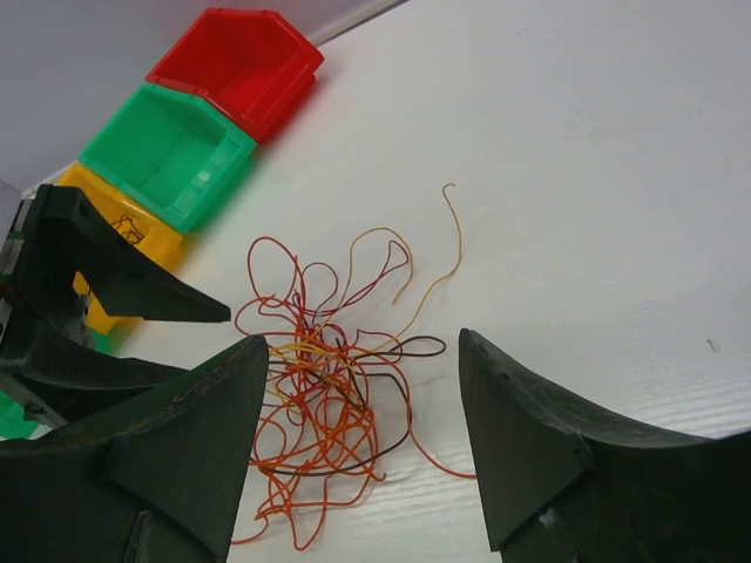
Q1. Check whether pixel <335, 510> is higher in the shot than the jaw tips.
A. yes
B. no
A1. B

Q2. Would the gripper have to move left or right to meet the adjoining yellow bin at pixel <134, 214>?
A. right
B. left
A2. B

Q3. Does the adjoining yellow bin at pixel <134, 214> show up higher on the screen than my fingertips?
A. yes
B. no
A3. A

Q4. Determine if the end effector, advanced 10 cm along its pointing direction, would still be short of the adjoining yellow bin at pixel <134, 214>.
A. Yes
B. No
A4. A

